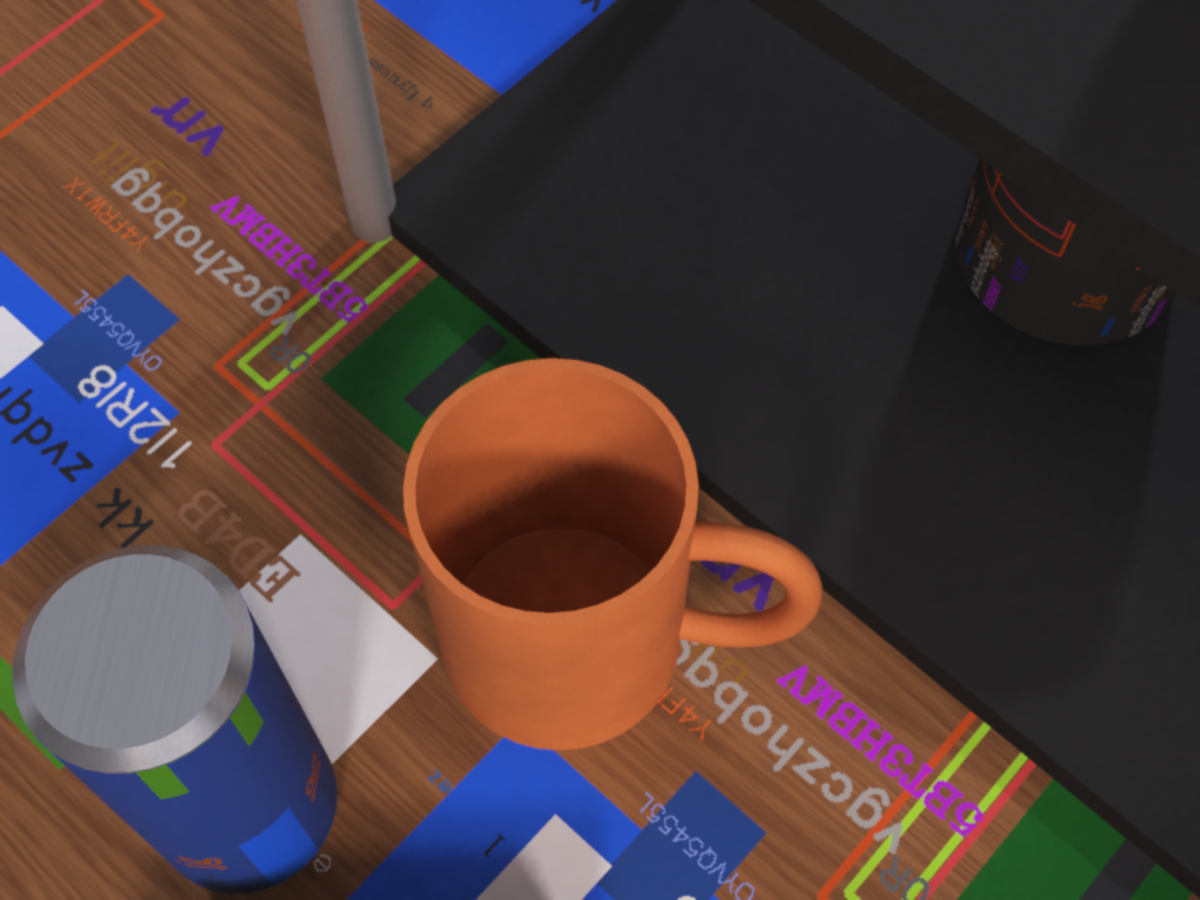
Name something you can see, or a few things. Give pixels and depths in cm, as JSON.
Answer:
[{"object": "can", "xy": [177, 716], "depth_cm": 34.5}]

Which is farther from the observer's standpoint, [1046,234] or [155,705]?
[1046,234]

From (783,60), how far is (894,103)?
1.71 inches

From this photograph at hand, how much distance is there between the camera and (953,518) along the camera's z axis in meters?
0.500

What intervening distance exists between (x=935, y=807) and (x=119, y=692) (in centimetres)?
24.3

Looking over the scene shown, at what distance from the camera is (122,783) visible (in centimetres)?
35.1

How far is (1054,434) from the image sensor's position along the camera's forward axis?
0.513m

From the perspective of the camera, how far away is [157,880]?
0.461m

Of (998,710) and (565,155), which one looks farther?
(565,155)

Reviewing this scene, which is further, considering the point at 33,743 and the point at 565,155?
the point at 565,155

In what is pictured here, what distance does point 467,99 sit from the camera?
589 mm

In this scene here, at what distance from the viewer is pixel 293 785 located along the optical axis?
1.352ft

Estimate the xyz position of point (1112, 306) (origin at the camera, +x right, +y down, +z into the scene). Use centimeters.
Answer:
(16.0, -4.5, 50.0)

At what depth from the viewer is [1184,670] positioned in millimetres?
477

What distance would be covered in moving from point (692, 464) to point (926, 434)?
13.6 centimetres

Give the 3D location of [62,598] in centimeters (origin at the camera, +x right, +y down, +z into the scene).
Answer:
(-11.9, 3.3, 35.7)

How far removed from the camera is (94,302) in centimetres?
55.0

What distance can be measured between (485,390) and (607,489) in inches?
2.78
